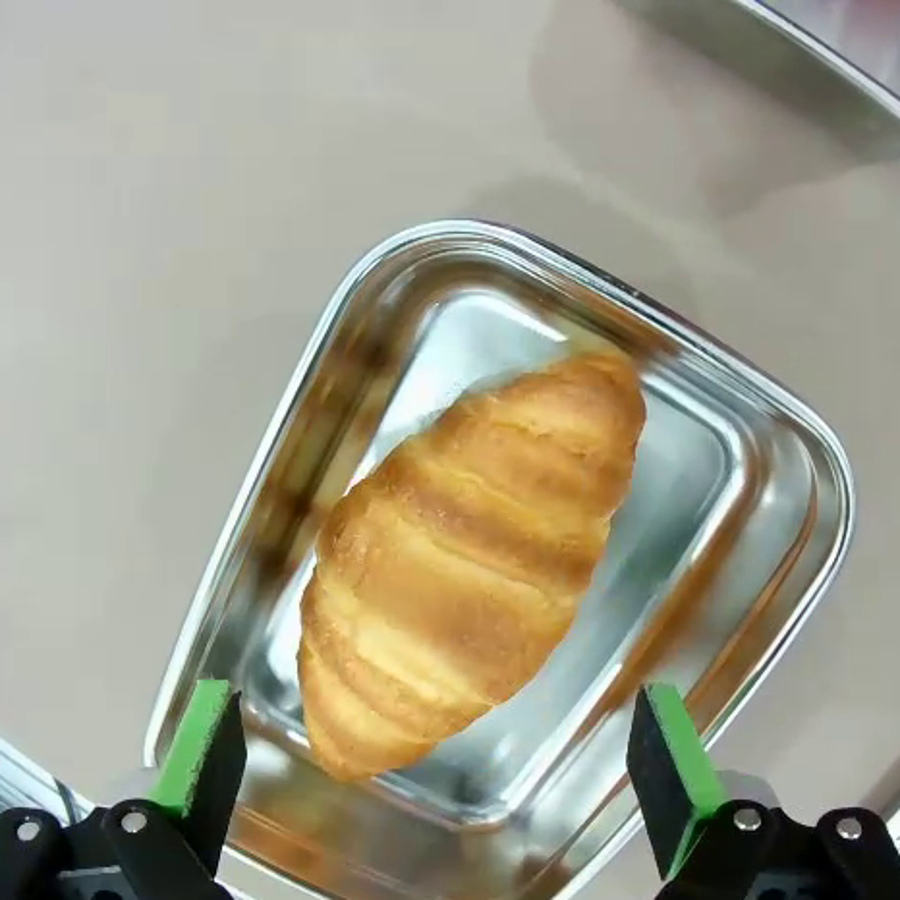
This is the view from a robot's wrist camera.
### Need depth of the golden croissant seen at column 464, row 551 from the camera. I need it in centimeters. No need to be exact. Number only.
17

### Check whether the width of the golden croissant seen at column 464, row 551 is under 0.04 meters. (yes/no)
no

